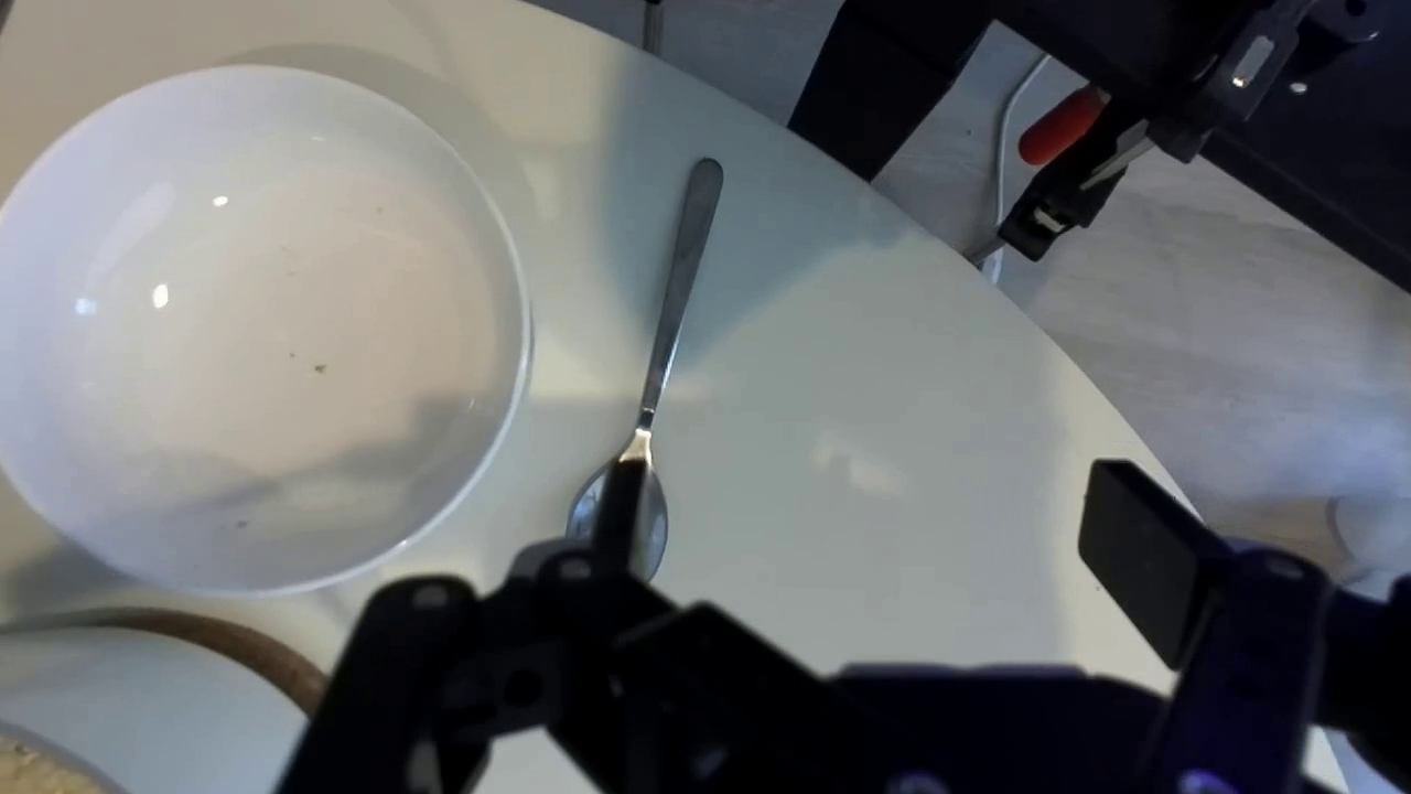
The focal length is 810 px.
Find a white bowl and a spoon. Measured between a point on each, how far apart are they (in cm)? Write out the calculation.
White bowl: at (236, 364), depth ≈ 31.0 cm
Spoon: at (660, 369), depth ≈ 33.7 cm
Difference in the image plane ≈ 16.1 cm
Depth difference = 33.7 − 31.0 = 2.7 cm
Total distance = √(difference in the image plane² + depth difference²) = √(16.1² + 2.7²) = 16.3 cm
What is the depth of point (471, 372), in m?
0.313
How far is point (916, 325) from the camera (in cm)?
35.1
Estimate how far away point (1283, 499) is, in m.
1.225
